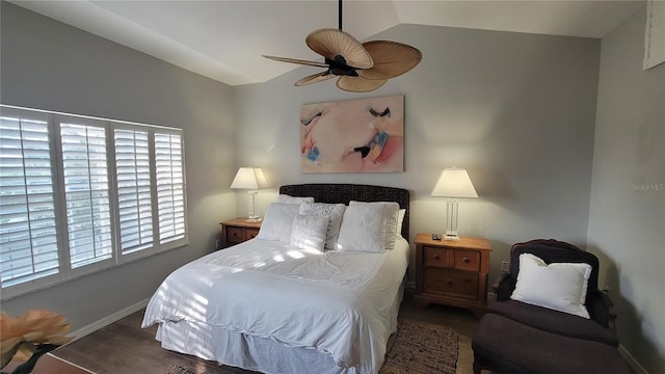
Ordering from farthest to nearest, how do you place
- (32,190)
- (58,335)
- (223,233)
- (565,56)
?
(223,233)
(565,56)
(32,190)
(58,335)

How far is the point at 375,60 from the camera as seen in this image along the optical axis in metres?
1.78

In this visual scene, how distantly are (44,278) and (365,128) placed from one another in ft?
11.0

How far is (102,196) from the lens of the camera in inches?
107

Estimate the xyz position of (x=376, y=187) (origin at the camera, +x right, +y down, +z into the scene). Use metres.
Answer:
(0.54, 0.01, 3.54)

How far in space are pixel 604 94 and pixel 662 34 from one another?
2.70 ft

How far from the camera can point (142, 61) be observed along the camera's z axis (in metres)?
3.08

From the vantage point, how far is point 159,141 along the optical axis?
328cm

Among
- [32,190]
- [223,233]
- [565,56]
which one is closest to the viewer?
[32,190]

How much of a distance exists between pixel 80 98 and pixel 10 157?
0.74 metres

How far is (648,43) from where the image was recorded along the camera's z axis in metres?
2.03

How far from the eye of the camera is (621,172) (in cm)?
237

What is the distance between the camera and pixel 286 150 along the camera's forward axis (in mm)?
4113

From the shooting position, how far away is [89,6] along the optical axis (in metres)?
2.25

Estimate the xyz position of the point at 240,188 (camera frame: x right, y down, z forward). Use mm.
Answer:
(-1317, 22, 4133)

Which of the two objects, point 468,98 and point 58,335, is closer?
point 58,335

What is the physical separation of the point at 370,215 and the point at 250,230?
5.84 feet

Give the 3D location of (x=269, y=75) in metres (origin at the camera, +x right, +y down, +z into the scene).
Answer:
(-0.87, -1.55, 4.00)

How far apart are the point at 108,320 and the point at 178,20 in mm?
2927

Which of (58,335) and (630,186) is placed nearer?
(58,335)

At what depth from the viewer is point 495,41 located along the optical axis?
3.03 m

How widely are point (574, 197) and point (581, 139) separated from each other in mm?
577
